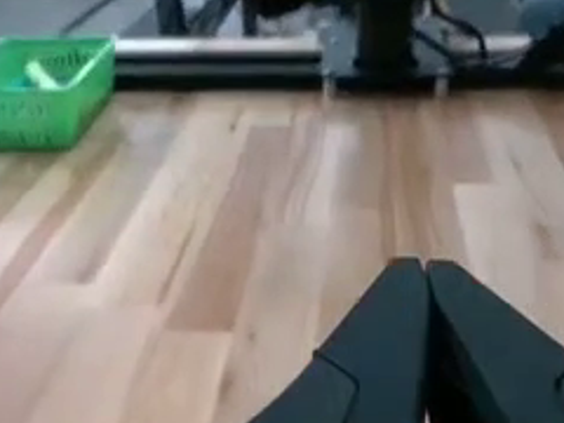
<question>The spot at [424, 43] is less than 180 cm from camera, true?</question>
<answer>Yes</answer>
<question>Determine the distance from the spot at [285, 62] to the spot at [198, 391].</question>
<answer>46.6 cm</answer>
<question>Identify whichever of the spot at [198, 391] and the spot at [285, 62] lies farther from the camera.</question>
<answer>The spot at [285, 62]</answer>
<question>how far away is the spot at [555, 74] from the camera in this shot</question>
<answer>71.0 cm</answer>
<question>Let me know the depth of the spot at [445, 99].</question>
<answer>70.5 cm</answer>
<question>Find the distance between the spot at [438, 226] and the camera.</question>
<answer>49.6 cm</answer>
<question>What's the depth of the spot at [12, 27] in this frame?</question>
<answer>410.3 cm</answer>
